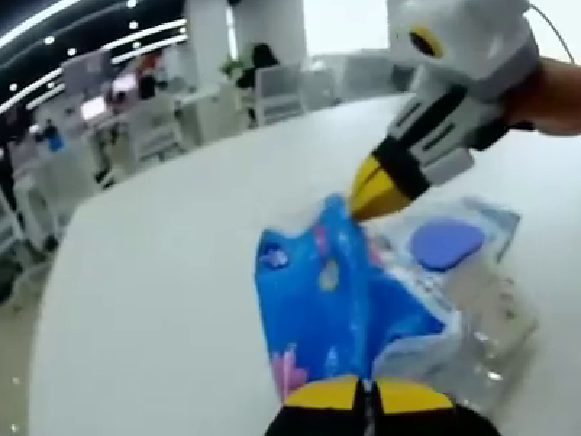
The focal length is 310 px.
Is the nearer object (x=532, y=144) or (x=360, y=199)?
(x=360, y=199)

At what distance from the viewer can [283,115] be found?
9.089 ft

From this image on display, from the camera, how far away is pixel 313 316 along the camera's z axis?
15.4 centimetres

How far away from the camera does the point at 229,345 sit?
292 mm

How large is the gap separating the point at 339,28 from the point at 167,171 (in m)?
3.70

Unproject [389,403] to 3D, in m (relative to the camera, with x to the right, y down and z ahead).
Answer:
(0.028, 0.058, 0.080)

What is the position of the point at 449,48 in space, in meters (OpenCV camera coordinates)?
(0.083, -0.101, 0.140)

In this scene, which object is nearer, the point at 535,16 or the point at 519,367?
the point at 519,367

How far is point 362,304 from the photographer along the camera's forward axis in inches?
5.52

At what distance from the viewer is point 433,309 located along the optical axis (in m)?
0.13

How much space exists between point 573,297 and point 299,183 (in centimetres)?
48.8

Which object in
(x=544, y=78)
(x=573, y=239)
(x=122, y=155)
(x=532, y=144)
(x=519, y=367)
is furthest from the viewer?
(x=122, y=155)

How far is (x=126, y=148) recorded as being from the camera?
9.392ft

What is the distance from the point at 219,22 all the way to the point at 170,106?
3.22 meters

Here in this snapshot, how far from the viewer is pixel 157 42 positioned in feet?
15.67

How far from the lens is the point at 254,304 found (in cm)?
33.5

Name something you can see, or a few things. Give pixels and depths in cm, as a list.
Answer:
- round blue disc (446, 242): 33.5 cm
- white table (151, 326): 33.6 cm
- blue printed plastic packet (323, 297): 15.8 cm

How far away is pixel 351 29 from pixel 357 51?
32.1cm
